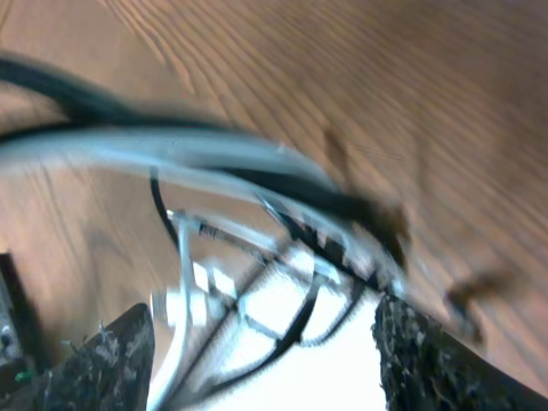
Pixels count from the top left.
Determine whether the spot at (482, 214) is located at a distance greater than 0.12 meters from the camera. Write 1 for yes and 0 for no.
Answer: 1
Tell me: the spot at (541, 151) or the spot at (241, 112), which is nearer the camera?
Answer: The spot at (541, 151)
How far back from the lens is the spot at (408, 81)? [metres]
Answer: 0.258 meters
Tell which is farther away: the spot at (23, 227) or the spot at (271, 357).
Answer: The spot at (23, 227)
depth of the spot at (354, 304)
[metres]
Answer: 0.263 meters
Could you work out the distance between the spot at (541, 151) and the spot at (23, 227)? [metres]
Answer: 0.614 meters
